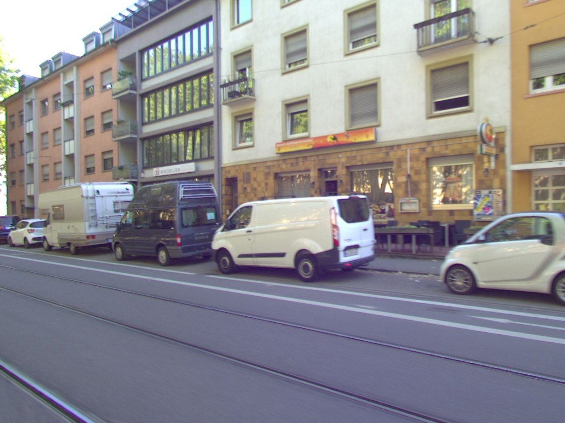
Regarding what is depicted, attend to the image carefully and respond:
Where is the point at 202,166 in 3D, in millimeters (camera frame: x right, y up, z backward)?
(-4474, 2482, -25048)

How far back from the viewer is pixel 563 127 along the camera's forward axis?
511 inches

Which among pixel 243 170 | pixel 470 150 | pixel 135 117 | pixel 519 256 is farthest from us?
pixel 135 117

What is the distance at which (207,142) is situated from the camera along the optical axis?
2474 cm

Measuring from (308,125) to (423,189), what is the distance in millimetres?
6284

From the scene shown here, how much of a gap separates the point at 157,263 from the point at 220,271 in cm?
336

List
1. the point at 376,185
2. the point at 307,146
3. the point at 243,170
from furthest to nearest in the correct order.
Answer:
the point at 243,170 → the point at 307,146 → the point at 376,185

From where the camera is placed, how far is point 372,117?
17.8 meters

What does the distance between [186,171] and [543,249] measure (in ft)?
68.9

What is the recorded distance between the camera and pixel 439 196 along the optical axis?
16.1 m

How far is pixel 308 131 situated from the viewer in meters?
19.8

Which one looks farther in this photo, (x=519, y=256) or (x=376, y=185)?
(x=376, y=185)

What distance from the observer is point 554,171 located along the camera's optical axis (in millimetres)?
13431

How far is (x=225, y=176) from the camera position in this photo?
77.1ft

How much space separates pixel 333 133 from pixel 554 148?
8.16 m

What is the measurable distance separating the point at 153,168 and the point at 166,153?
277 centimetres

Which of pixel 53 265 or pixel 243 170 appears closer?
pixel 53 265

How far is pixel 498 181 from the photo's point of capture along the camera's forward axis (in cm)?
1429

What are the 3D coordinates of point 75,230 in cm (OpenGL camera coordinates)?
(-858, -77, -1869)

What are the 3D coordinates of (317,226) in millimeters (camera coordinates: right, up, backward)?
(825, -341, -10218)

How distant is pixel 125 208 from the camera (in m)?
16.0

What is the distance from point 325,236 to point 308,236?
46cm

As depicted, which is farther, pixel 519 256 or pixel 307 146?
pixel 307 146
